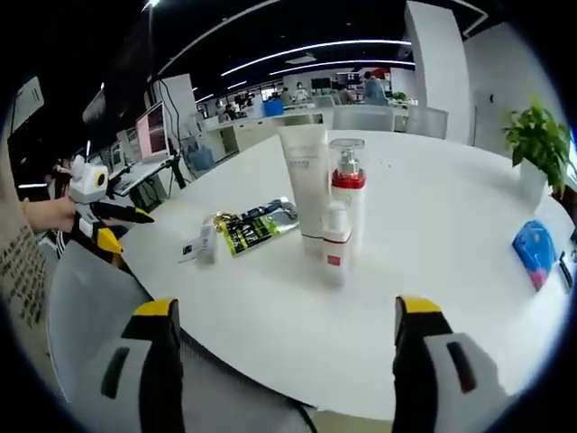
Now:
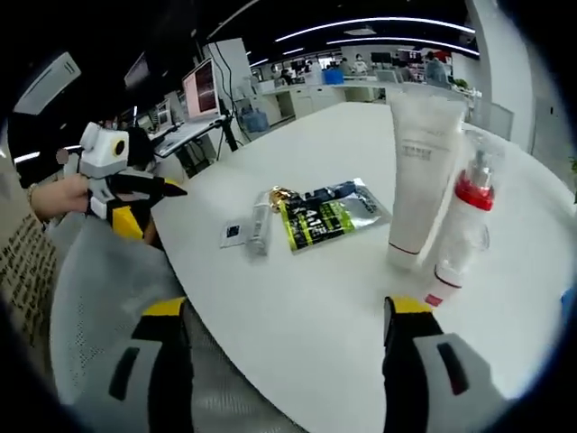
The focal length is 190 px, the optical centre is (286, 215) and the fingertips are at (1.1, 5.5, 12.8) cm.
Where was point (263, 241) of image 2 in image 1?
[210, 251]
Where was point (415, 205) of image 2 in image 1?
[307, 201]
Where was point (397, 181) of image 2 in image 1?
[293, 188]
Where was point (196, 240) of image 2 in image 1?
[159, 260]
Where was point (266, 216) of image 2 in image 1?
[211, 234]
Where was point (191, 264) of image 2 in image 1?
[157, 278]
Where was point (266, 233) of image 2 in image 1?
[212, 246]
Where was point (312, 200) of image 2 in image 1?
[247, 218]
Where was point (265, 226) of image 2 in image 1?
[211, 240]
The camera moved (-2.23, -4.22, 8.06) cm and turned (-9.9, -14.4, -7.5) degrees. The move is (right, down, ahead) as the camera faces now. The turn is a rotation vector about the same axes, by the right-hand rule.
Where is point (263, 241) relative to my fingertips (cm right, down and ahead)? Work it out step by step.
Match in image 1: (210, 251)
Lens distortion: too large to triangulate
Estimated depth: about 24.7 cm
Right of the camera = (x - centre x) * depth / focal length = (263 - 286) * 24.7 / 190 = -3.0 cm
Down from the camera = (y - centre y) * depth / focal length = (241 - 215) * 24.7 / 190 = 3.4 cm
Offset = (right, down, depth) - fingertips = (-3.0, 3.4, 24.7) - (1.1, 5.5, 12.8) = (-4.1, -2.1, 11.9) cm
Between the fingers? no
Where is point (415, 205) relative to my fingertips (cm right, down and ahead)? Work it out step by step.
Match in image 1: (307, 201)
Lens distortion: too large to triangulate
Estimated depth: about 13.8 cm
Right of the camera: about 11.2 cm
Down from the camera: about -0.9 cm
Offset = (right, down, depth) - fingertips = (11.2, -0.9, 13.8) - (1.1, 5.5, 12.8) = (10.1, -6.4, 1.0) cm
Between the fingers? no
